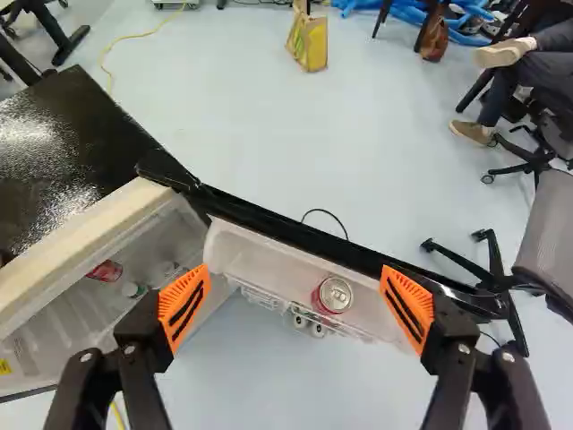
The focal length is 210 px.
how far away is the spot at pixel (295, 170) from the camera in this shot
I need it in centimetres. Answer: ~134.9 centimetres
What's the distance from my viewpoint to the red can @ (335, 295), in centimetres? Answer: ~33.5 centimetres
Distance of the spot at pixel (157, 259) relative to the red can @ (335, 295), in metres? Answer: ~0.647 metres
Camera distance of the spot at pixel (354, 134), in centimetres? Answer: ~151.8 centimetres
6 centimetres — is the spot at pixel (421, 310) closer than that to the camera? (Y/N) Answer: N
